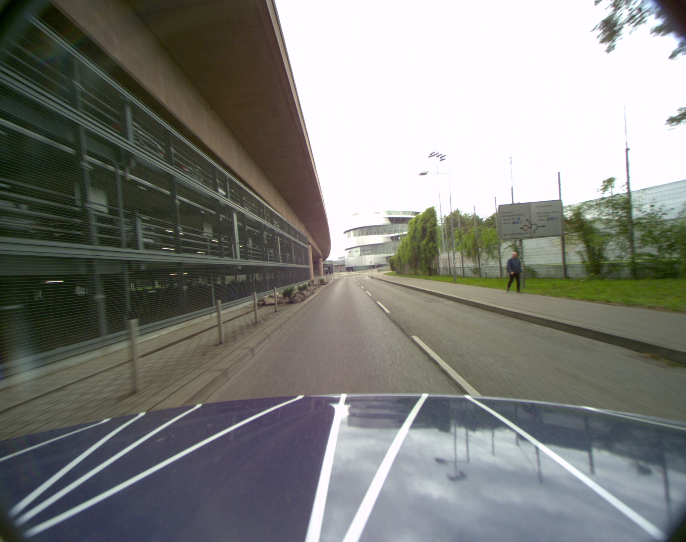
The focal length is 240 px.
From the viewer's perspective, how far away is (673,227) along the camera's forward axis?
32.4 ft

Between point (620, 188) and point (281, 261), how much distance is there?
1920 cm

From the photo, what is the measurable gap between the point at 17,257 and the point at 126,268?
1937 millimetres

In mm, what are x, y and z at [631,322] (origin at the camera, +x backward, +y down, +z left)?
(-5419, 1093, -6450)

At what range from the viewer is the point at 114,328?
5150 mm

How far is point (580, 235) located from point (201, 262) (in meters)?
18.1

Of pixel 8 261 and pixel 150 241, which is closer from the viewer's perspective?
pixel 8 261

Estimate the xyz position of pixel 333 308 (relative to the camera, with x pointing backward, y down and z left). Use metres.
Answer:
(-10.73, 1.56, 0.48)

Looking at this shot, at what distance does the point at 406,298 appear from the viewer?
1290 centimetres

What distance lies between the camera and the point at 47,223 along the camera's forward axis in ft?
13.4

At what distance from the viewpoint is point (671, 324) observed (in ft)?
16.9

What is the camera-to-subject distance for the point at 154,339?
19.8 ft

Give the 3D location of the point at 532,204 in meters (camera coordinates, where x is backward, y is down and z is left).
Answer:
(-11.81, -3.41, -9.23)

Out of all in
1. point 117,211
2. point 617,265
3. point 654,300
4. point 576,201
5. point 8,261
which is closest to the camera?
point 8,261

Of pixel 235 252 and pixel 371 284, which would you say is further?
pixel 371 284

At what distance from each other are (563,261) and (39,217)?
19762mm

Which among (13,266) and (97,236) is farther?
(97,236)

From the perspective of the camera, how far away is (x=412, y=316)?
8128 millimetres

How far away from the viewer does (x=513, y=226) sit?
39.0ft

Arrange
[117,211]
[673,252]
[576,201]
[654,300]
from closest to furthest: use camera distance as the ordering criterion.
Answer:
[117,211] → [654,300] → [673,252] → [576,201]

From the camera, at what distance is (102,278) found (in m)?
5.20

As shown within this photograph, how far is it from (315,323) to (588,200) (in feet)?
49.4

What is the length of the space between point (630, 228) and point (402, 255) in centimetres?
2868
